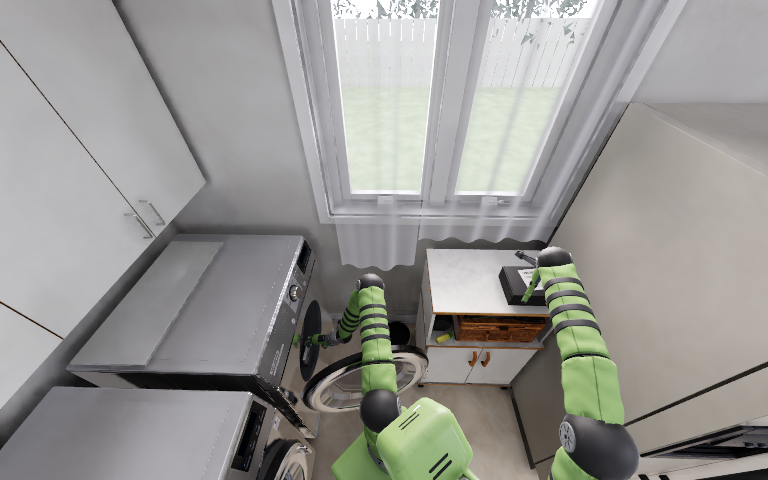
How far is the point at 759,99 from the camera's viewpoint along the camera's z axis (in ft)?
3.339

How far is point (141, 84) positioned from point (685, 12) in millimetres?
1793

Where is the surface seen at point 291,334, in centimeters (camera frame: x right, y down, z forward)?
(-39.6, 40.4, 118.0)

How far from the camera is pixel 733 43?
0.905 metres

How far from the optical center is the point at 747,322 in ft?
1.958

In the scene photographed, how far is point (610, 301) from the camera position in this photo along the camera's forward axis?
0.967 metres

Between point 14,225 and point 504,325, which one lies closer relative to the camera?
point 14,225

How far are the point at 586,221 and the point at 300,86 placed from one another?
3.987 ft

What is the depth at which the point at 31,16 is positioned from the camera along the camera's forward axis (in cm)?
66.8

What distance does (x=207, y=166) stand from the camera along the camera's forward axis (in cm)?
127.2

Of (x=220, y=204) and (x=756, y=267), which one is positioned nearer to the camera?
(x=756, y=267)

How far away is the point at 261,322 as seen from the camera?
1.065 m

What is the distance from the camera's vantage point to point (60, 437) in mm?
800

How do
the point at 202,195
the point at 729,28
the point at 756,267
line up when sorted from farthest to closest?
the point at 202,195 → the point at 729,28 → the point at 756,267

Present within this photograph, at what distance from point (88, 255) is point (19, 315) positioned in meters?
0.200

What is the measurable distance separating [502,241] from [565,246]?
35.8 cm

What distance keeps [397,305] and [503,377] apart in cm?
79.8

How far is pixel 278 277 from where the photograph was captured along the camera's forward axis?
4.013 feet

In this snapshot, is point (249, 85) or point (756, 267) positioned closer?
point (756, 267)

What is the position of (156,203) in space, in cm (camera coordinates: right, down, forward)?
(-85.1, -13.7, 103.2)

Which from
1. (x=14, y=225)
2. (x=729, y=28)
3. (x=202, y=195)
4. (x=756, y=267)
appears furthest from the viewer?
(x=202, y=195)

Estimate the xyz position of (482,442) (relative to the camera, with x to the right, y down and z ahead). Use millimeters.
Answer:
(570, 1173, 1597)

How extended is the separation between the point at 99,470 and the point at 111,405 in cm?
17.5
